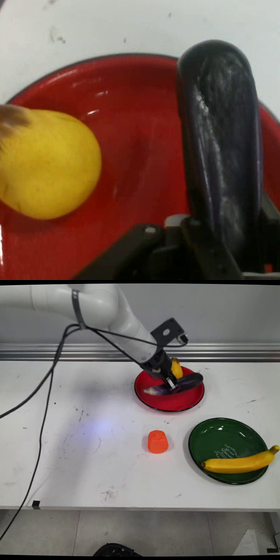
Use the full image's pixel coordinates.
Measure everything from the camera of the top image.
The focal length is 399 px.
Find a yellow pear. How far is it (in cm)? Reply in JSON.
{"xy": [42, 161], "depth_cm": 25.6}
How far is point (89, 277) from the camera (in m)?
0.106
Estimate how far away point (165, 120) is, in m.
0.317
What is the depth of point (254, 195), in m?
0.155
